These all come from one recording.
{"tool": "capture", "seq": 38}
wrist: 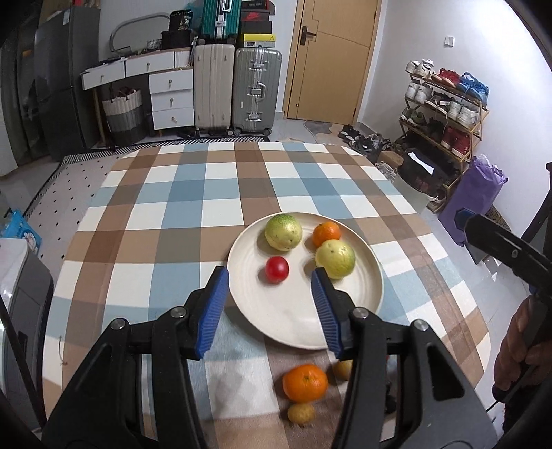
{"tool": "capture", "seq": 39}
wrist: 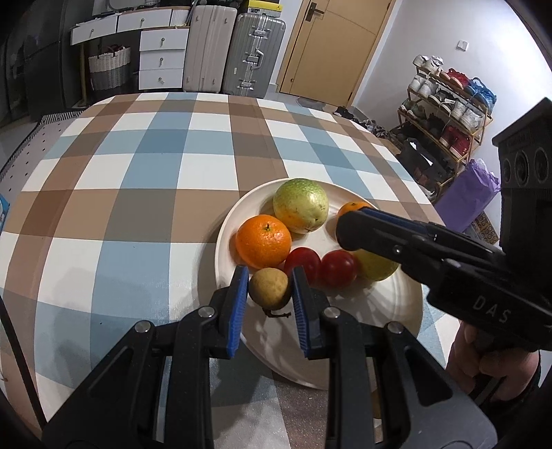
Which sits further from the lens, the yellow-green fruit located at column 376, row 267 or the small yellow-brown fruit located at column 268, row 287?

the yellow-green fruit

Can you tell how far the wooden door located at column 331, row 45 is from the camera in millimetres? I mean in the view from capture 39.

approximately 1589 mm

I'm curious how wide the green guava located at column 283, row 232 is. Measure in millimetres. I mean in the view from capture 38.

approximately 49 mm

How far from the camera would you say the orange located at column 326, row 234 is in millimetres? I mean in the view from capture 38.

approximately 278 mm

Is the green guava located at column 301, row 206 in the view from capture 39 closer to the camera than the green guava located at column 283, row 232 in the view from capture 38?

yep

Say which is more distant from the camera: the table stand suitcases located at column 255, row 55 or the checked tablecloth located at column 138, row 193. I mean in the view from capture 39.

the table stand suitcases

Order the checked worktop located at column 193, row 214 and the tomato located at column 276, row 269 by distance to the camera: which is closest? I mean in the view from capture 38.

the tomato

